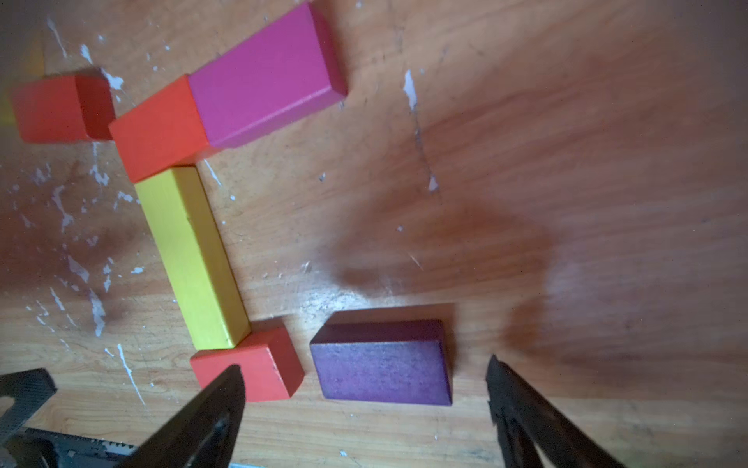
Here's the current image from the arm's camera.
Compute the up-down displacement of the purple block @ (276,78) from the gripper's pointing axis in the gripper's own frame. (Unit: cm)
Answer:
Up 9.1cm
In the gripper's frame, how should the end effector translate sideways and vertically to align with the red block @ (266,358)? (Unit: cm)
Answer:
Left 5.0cm, then down 2.3cm
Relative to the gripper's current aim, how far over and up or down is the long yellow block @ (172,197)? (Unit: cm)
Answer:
Left 9.5cm, then up 4.4cm
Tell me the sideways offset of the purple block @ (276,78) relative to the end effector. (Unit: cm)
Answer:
Left 3.4cm
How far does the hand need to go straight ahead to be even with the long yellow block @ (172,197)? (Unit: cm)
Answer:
5.7cm
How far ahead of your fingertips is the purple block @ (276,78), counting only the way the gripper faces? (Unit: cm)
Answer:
4.7cm
